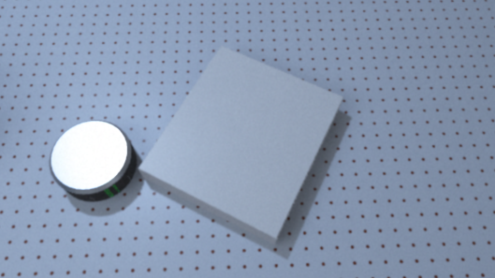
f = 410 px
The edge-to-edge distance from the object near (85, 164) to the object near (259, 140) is 1 cm.
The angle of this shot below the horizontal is 64 degrees.
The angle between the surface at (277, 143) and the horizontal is 0 degrees.
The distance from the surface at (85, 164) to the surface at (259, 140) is 18 cm.
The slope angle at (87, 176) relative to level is 0 degrees.
